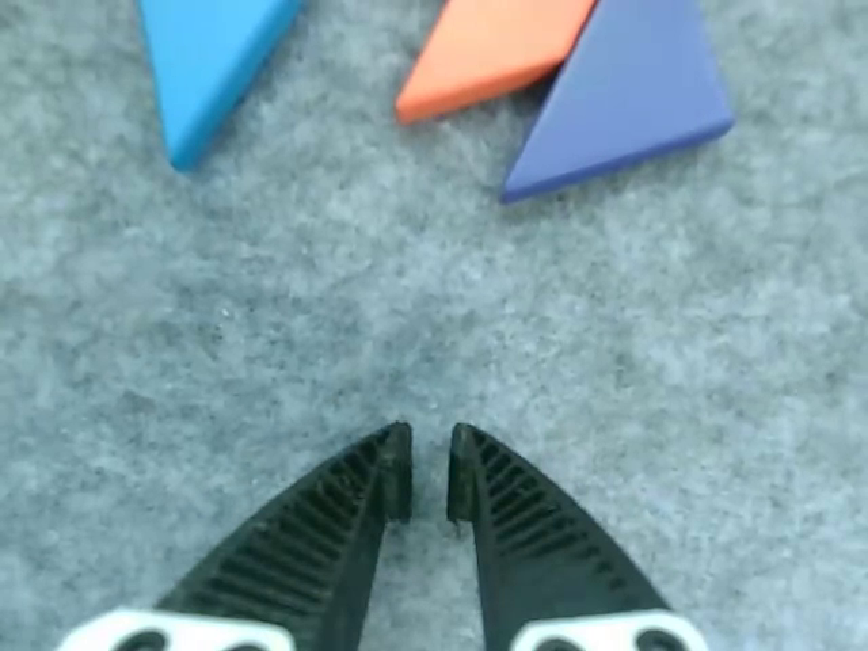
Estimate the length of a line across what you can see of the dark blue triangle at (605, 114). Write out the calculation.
Physical size ≈ 2.6 cm
Opposite edges: (581, 36), (621, 167)
Apparent size = √((621 − 581)² + (167 − 36)²) = 137 px
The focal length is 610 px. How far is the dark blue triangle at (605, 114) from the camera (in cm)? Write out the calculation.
Distance from the camera = focal length × physical size / apparent size = 610 × 2.6 / 137 = 11.6 cm
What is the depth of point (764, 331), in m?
0.121
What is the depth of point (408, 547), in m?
0.121
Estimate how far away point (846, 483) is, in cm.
12.0
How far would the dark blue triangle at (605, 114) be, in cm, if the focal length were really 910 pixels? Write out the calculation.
Distance from the camera = focal length × physical size / apparent size = 910 × 2.6 / 137 = 17.3 cm
